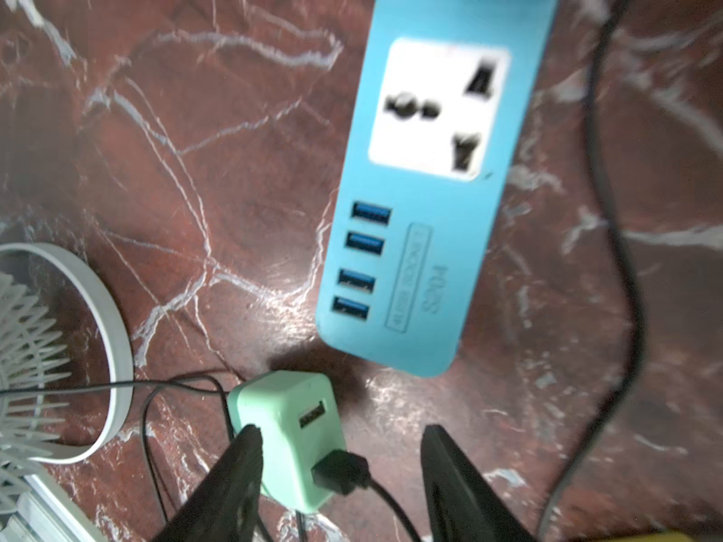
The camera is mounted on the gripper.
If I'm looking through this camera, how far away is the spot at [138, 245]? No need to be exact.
0.16m.
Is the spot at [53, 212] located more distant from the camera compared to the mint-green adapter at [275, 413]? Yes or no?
Yes.
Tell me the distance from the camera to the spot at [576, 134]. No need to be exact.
0.11m.
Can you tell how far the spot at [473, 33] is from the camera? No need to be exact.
0.09m.
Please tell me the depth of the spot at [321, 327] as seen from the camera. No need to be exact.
0.11m.
